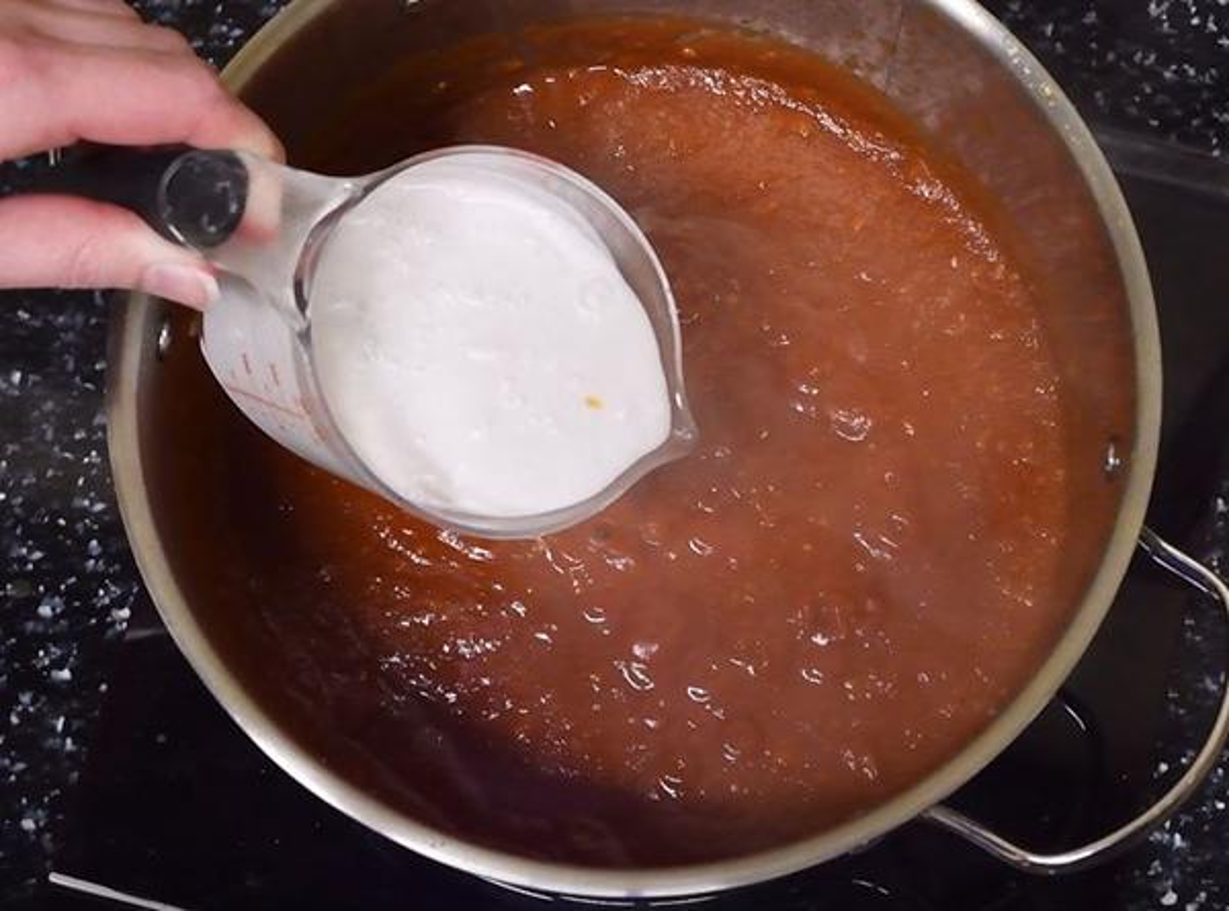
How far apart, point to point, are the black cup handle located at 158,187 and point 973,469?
245mm
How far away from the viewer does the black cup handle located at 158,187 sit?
600mm
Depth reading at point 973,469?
714mm
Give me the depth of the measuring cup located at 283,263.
614mm
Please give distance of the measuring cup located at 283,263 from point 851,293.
186mm
